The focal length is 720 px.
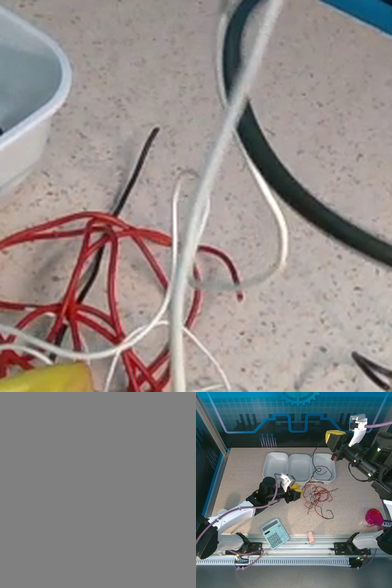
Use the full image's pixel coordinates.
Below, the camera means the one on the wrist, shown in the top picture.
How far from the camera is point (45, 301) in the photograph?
1.204ft

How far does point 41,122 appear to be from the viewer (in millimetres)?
364

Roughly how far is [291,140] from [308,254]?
3.93 inches

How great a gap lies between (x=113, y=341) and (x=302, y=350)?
0.10 metres

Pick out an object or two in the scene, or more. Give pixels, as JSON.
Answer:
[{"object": "black cable", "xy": [278, 185]}]

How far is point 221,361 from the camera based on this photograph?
0.36 metres

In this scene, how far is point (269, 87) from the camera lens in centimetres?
53.0

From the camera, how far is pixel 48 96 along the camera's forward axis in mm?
404

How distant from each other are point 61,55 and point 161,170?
0.10 meters

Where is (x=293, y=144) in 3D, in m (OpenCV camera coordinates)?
(0.068, -0.036, 0.493)

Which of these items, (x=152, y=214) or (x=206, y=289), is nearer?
(x=206, y=289)

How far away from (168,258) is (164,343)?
0.05 m

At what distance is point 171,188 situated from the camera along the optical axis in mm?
439

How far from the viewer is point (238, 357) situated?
0.37m

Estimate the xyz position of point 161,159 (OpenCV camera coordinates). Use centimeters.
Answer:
(-2.2, -2.4, 45.4)

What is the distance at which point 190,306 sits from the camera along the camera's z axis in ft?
1.26

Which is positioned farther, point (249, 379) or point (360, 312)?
point (360, 312)
